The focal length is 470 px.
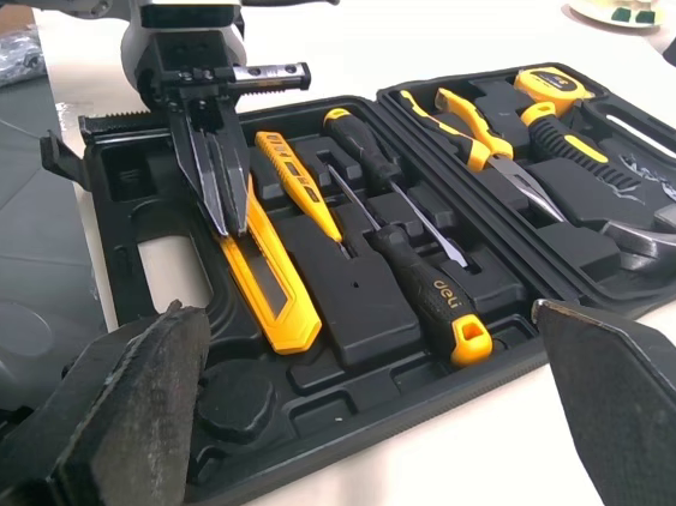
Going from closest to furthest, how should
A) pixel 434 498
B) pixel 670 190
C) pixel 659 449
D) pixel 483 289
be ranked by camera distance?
1. pixel 659 449
2. pixel 434 498
3. pixel 483 289
4. pixel 670 190

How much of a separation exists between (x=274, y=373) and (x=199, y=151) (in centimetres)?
11.8

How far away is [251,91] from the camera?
0.250 metres

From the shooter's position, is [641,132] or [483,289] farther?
[641,132]

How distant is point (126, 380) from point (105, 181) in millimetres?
219

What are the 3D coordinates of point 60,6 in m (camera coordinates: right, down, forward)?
(-0.167, -0.148, 0.288)

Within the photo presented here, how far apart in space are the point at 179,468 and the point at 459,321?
0.145 metres

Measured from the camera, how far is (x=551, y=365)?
0.093 meters

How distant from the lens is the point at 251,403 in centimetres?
17.9

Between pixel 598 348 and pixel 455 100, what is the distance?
0.299 meters

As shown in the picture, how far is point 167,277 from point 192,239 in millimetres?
23

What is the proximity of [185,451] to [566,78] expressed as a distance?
0.398 meters

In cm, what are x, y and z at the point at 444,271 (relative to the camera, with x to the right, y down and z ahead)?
(5.3, 0.9, 23.2)

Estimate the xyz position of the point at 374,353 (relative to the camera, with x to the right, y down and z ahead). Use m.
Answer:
(0.015, 0.043, 0.200)

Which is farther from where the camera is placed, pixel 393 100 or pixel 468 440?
pixel 393 100

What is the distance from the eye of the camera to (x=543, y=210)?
266mm

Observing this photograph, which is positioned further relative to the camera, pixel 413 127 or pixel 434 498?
pixel 413 127

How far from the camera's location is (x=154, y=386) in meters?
0.070

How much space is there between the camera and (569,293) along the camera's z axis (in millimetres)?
217

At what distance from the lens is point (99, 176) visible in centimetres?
25.5

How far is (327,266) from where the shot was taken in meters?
0.230

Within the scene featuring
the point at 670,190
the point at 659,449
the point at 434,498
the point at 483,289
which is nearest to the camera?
the point at 659,449

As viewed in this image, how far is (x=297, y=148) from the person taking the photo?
0.301 metres
